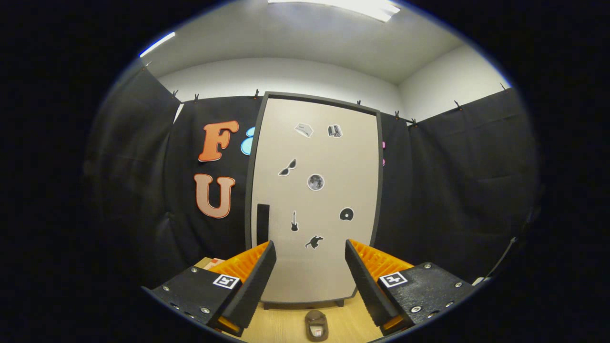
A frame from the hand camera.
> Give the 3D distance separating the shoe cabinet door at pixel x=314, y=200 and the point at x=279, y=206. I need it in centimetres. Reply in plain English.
Straight-line distance, the shoe cabinet door at pixel x=314, y=200 to the point at x=279, y=206: 8.6 centimetres.
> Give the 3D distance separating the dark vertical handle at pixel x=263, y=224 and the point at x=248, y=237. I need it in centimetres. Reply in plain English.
Straight-line distance, the dark vertical handle at pixel x=263, y=224 to the point at x=248, y=237: 6.8 centimetres.
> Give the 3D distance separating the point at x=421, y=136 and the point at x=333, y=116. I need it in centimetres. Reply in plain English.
Straight-line distance, the point at x=421, y=136 to the point at x=333, y=116: 102.3 centimetres.
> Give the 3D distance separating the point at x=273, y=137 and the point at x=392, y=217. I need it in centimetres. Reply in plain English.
Straight-line distance, the point at x=273, y=137 to the point at x=392, y=217: 115.7 centimetres.
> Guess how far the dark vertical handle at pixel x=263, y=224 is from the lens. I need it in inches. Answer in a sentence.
Measured from the camera, the dark vertical handle at pixel x=263, y=224 is 13.1 inches away.
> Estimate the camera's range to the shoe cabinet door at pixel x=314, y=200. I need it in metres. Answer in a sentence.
The distance between the lens and the shoe cabinet door at pixel x=314, y=200 is 0.379 metres.
